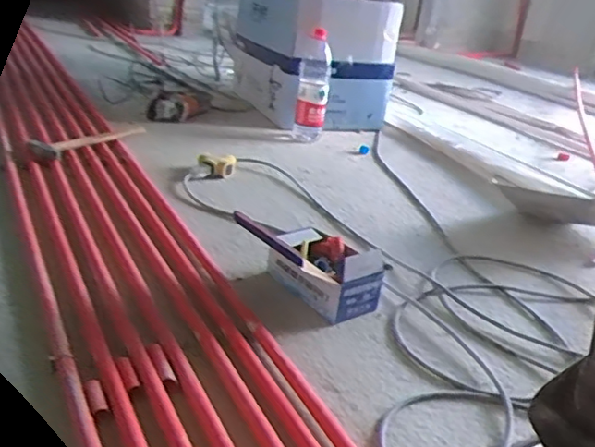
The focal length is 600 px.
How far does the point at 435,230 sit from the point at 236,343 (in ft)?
2.01

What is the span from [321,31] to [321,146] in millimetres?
327

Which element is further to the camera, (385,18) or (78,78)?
(78,78)

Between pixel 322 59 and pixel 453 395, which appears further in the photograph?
pixel 322 59

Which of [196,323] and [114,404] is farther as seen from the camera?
[196,323]

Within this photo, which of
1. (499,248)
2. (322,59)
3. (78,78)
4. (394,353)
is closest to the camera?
(394,353)

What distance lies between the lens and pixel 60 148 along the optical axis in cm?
142.3

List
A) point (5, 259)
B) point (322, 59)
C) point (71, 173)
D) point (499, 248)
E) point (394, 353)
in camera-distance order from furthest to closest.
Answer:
point (322, 59)
point (71, 173)
point (499, 248)
point (5, 259)
point (394, 353)

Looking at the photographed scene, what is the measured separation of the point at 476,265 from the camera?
115.3 cm

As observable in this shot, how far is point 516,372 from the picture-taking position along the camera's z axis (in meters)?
0.86

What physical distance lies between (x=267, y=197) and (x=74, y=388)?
0.73m

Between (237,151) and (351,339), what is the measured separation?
0.82m

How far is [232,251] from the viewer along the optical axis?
110.9 centimetres

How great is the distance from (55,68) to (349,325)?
64.70 inches

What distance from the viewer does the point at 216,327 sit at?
33.84 inches

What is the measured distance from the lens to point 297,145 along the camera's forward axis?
68.03 inches

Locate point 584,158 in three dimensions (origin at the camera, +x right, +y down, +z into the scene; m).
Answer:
(0.922, -0.209, 1.916)

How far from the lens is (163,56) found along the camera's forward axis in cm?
280.3

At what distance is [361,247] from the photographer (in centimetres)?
115.2

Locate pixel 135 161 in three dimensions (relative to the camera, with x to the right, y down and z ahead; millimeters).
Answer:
(-399, -154, 1468)

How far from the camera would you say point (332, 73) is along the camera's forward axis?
1.78m

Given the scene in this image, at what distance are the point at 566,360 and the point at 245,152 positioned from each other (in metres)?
0.96

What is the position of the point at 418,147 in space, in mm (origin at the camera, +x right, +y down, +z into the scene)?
(394, -249, 1947)
